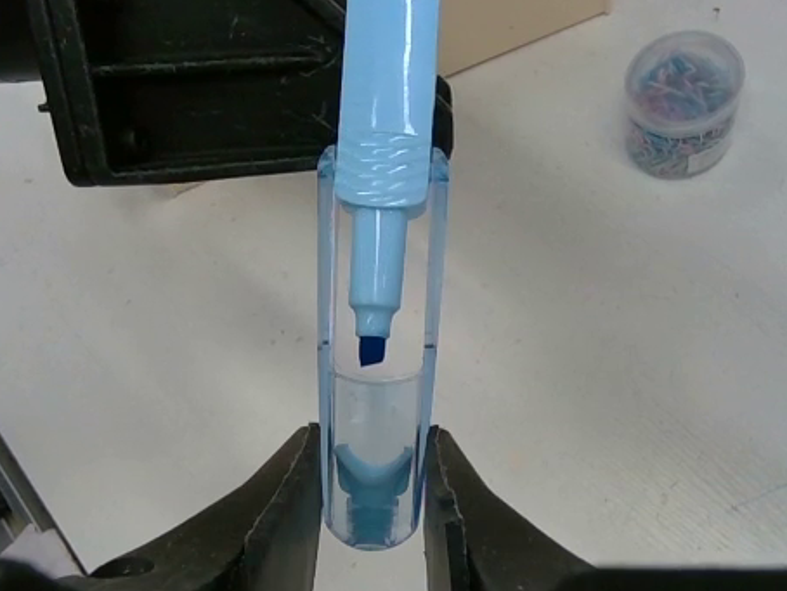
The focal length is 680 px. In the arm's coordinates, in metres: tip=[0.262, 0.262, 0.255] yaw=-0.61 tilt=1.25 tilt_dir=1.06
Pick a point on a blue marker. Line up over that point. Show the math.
Blue marker: pixel (390, 58)
Going straight down, the gripper lands at: (375, 442)
Offset right in the image ≈ 0.016 m
Offset up in the image ≈ 0.064 m
Image right, in the arm's axes = (cos(yaw), sin(yaw)) = (cos(-0.61), sin(-0.61)) = (0.820, -0.573)
Image up, in the arm's axes = (-sin(yaw), cos(yaw)) = (0.573, 0.820)
Move = offset right × image right + offset up × image up = 0.016 × (0.820, -0.573) + 0.064 × (0.573, 0.820) = (0.050, 0.043) m
Target = tip + move = (0.262, 0.262) + (0.050, 0.043) = (0.312, 0.305) m
Distance to move = √(0.050² + 0.043²) = 0.066 m
Lined up to begin with (within 0.02 m)? 0.066 ≥ 0.02, so no
